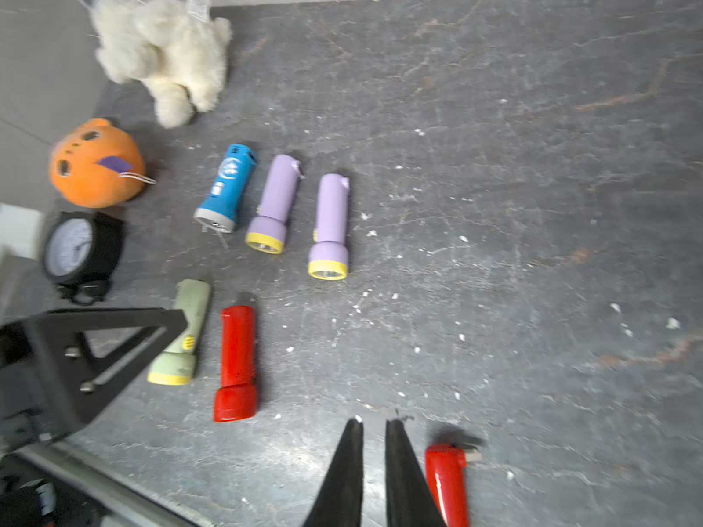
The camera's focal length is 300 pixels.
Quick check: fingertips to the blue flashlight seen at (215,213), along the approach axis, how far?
The blue flashlight seen at (215,213): 307 millimetres.
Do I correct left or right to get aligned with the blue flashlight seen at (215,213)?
Going by the photo, left.
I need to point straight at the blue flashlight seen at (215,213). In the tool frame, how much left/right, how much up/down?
It's 214 millimetres to the left and 29 millimetres down in the gripper's frame.
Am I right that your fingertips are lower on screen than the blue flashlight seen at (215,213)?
Yes.
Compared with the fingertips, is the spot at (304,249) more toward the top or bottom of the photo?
The spot at (304,249) is nearer the top of the photo than the fingertips.
